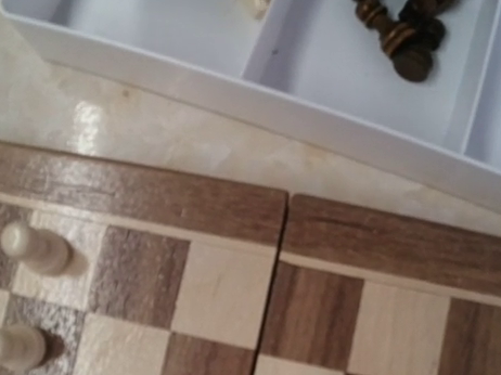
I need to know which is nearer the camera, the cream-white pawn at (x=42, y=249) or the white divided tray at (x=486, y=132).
cream-white pawn
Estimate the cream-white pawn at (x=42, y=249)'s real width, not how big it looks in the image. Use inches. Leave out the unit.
0.5
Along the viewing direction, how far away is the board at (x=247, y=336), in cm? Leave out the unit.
17.7
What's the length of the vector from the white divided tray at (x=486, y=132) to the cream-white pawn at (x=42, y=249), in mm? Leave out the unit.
172
